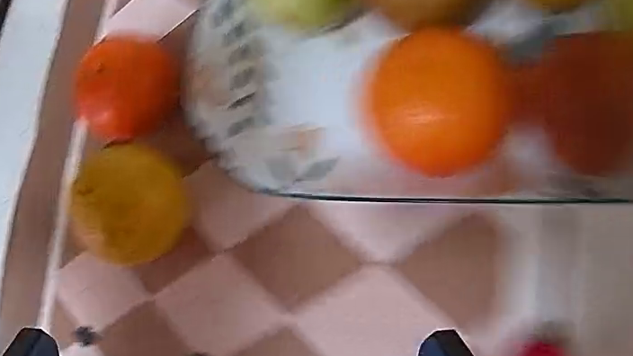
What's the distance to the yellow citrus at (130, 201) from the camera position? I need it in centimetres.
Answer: approx. 25.7 centimetres
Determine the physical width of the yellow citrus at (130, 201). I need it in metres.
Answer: approx. 0.059 metres
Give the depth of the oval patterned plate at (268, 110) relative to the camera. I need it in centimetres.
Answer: approx. 28.3 centimetres
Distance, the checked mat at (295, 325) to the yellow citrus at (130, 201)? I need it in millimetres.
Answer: approx. 97 millimetres
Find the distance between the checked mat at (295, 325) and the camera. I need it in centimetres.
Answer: approx. 25.8 centimetres
